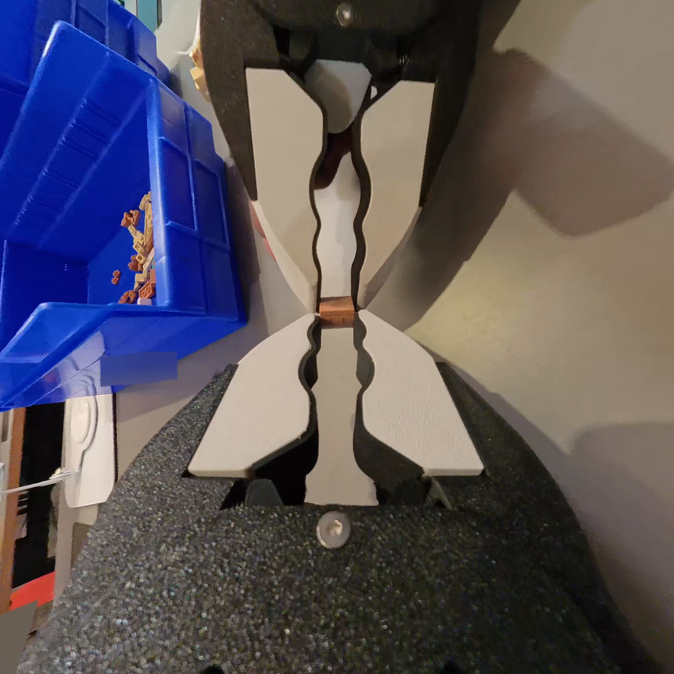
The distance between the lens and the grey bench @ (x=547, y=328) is 13.5 cm.
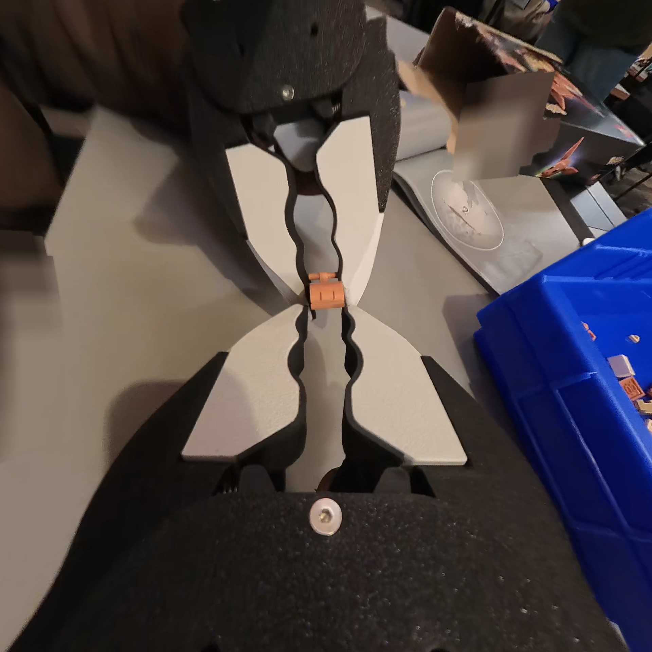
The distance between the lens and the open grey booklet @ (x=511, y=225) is 33.9 cm.
